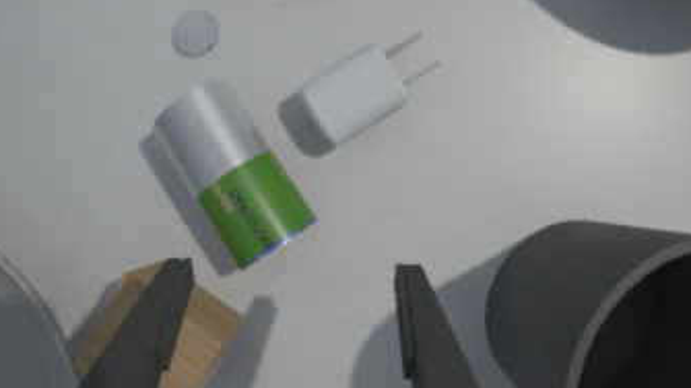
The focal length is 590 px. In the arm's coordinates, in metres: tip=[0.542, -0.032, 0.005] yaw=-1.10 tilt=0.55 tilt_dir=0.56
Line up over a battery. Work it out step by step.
Battery: pixel (232, 172)
Spot straight below the gripper: (320, 241)
Offset right in the image ≈ -0.028 m
Offset up in the image ≈ 0.025 m
Image right, in the arm's axes = (cos(yaw), sin(yaw)) = (cos(-1.10), sin(-1.10)) = (0.454, -0.891)
Image up, in the arm's axes = (-sin(yaw), cos(yaw)) = (0.891, 0.454)
Move = offset right × image right + offset up × image up = -0.028 × (0.454, -0.891) + 0.025 × (0.891, 0.454) = (0.010, 0.036) m
Target = tip + move = (0.542, -0.032) + (0.010, 0.036) = (0.552, 0.004) m
Length of the move = √(0.010² + 0.036²) = 0.037 m
Lined up to begin with (within 0.02 m)? 0.037 ≥ 0.02, so no
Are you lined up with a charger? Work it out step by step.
Charger: pixel (357, 91)
Spot straight below the gripper: (320, 241)
Offset right in the image ≈ 0.013 m
Offset up in the image ≈ 0.054 m
Image right, in the arm's axes = (cos(yaw), sin(yaw)) = (cos(-1.10), sin(-1.10)) = (0.454, -0.891)
Image up, in the arm's axes = (-sin(yaw), cos(yaw)) = (0.891, 0.454)
Move = offset right × image right + offset up × image up = 0.013 × (0.454, -0.891) + 0.054 × (0.891, 0.454) = (0.054, 0.013) m
Target = tip + move = (0.542, -0.032) + (0.054, 0.013) = (0.596, -0.019) m
Length of the move = √(0.054² + 0.013²) = 0.056 m
Lined up (within 0.02 m)? 0.056 ≥ 0.02, so no
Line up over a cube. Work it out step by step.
Cube: pixel (192, 347)
Spot straight below the gripper: (320, 241)
Offset right in the image ≈ -0.039 m
Offset up in the image ≈ -0.033 m
Image right, in the arm's axes = (cos(yaw), sin(yaw)) = (cos(-1.10), sin(-1.10)) = (0.454, -0.891)
Image up, in the arm's axes = (-sin(yaw), cos(yaw)) = (0.891, 0.454)
Move = offset right × image right + offset up × image up = -0.039 × (0.454, -0.891) + (-0.033) × (0.891, 0.454) = (-0.047, 0.020) m
Target = tip + move = (0.542, -0.032) + (-0.047, 0.020) = (0.495, -0.012) m
Length of the move = √((-0.047)² + 0.020²) = 0.051 m
Lined up to begin with (within 0.02 m)? 0.051 ≥ 0.02, so no
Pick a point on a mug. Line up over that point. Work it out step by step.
Mug: pixel (650, 364)
Spot straight below the gripper: (320, 241)
Offset right in the image ≈ 0.129 m
Offset up in the image ≈ -0.047 m
Image right, in the arm's axes = (cos(yaw), sin(yaw)) = (cos(-1.10), sin(-1.10)) = (0.454, -0.891)
Image up, in the arm's axes = (-sin(yaw), cos(yaw)) = (0.891, 0.454)
Move = offset right × image right + offset up × image up = 0.129 × (0.454, -0.891) + (-0.047) × (0.891, 0.454) = (0.017, -0.136) m
Target = tip + move = (0.542, -0.032) + (0.017, -0.136) = (0.559, -0.168) m
Length of the move = √(0.017² + (-0.136)²) = 0.137 m
Lined up to begin with (within 0.02 m)? 0.137 ≥ 0.02, so no
